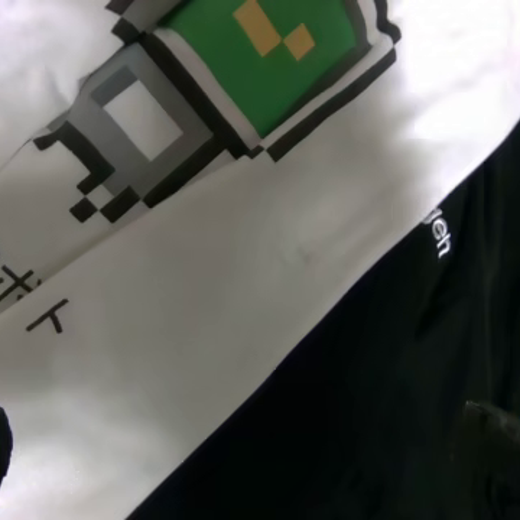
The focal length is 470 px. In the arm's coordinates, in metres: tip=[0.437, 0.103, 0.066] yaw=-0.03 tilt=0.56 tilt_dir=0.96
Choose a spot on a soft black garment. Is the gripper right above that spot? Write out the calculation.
Soft black garment: at (334, 448)
Spot straight below the gripper: (172, 365)
Gap right in the image: about 0.059 m
Gap up in the image: about -0.033 m
Image right, in the arm's axes = (cos(yaw), sin(yaw)) = (cos(-0.03), sin(-0.03)) = (1.000, -0.030)
Image up, in the arm's axes = (-sin(yaw), cos(yaw)) = (0.030, 1.000)
Move = gap right * image right + gap up * image up = 0.059 * (1.000, -0.030) + (-0.033) * (0.030, 1.000) = (0.058, -0.035) m
New position = tip + move = (0.437, 0.103) + (0.058, -0.035) = (0.495, 0.068) m
Distance to move = sqrt(0.058^2 + (-0.035)^2) = 0.068 m
Lined up (within 0.02 m)? 0.068 >= 0.02, so no
